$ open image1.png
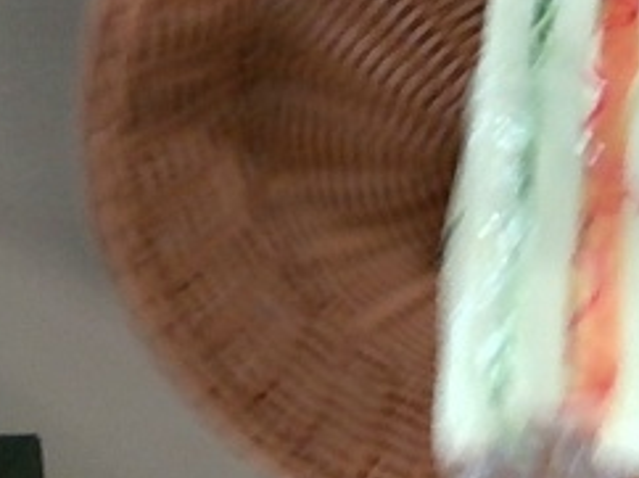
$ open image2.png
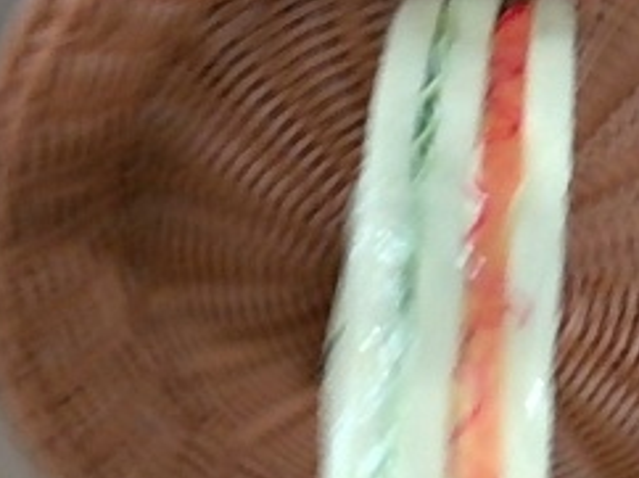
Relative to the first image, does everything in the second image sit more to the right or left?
Left.
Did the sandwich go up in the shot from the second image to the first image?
Yes.
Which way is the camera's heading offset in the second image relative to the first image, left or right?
Right.
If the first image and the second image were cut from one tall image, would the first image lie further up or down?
Down.
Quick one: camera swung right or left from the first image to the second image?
Right.
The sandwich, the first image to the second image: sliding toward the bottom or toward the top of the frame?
Toward the bottom.
